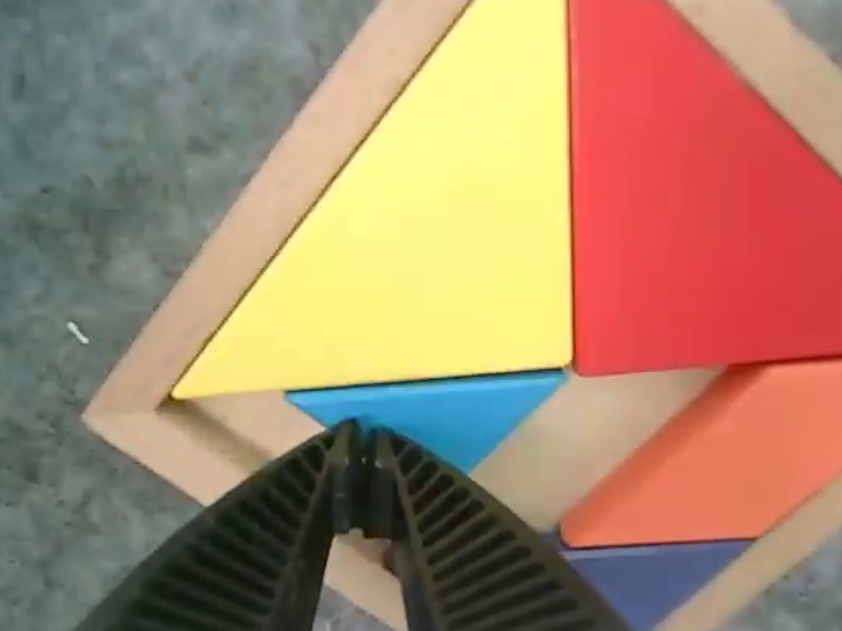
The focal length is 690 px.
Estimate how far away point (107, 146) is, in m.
0.115
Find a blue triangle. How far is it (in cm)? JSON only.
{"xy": [427, 402], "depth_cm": 12.7}
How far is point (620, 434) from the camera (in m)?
0.135
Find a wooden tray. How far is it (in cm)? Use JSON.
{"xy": [293, 198], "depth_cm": 11.2}
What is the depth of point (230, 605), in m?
0.084
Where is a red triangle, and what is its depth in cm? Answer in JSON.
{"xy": [703, 198], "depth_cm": 11.2}
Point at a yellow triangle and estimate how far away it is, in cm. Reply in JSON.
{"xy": [427, 228], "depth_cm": 11.4}
